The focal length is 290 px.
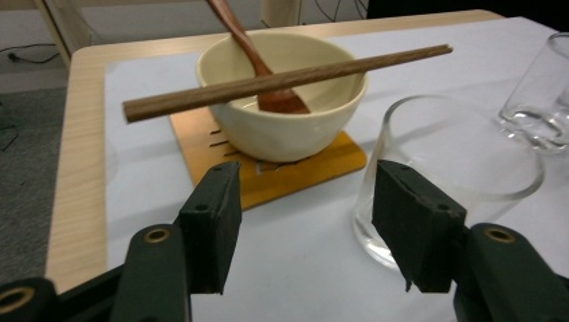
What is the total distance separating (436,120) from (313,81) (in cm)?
7.9

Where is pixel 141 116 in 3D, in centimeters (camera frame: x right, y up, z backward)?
(-7.4, 2.4, -15.2)

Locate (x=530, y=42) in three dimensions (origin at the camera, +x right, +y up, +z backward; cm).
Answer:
(40.6, 19.7, -47.5)

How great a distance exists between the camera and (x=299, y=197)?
0.703 ft

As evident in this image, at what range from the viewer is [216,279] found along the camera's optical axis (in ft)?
0.24

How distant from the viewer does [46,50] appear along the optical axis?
1.62 m

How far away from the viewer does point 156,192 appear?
20.8 cm

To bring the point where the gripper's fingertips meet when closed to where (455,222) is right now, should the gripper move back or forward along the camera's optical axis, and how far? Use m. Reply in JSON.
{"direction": "back", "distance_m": 0.045}

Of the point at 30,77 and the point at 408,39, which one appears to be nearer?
the point at 408,39

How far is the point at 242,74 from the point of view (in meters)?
0.25

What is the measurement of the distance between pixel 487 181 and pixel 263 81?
143 mm

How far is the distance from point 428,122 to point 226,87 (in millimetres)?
122

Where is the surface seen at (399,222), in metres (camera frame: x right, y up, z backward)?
(0.034, -0.018, -0.085)

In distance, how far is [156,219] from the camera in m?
0.19

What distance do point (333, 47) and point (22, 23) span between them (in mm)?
2444

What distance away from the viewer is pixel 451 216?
6.9 centimetres

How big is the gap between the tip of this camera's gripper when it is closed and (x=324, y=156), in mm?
131

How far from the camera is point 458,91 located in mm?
339

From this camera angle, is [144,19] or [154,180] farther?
[144,19]

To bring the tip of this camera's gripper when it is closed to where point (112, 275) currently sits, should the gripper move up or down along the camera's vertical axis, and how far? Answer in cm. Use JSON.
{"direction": "down", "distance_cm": 1.8}

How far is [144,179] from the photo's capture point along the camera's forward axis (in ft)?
0.71

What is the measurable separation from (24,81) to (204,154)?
1719mm

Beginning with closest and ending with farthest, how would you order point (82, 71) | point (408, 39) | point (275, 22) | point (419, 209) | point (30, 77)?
point (419, 209)
point (82, 71)
point (408, 39)
point (30, 77)
point (275, 22)

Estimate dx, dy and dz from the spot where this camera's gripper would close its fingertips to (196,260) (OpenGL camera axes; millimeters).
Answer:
(-32, -18, 40)

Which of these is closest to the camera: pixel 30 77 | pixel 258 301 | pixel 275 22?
pixel 258 301

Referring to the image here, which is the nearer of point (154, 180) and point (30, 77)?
point (154, 180)

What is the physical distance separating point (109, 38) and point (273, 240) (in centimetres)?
211.7
